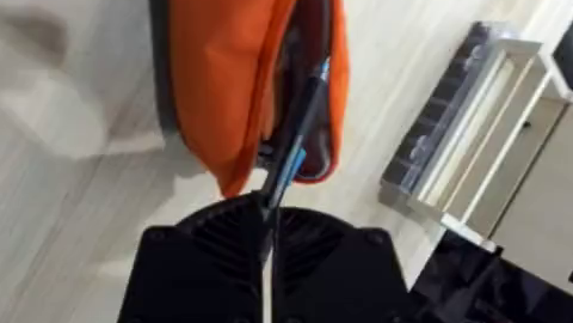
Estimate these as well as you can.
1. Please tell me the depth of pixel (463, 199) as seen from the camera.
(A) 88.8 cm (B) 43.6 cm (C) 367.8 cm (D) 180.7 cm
(B) 43.6 cm
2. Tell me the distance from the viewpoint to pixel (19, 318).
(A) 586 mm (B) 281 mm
(B) 281 mm
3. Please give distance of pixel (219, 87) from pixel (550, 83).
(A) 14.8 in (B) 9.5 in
(A) 14.8 in
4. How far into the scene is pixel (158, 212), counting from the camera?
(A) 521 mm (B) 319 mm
(B) 319 mm
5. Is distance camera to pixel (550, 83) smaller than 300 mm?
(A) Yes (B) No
(B) No
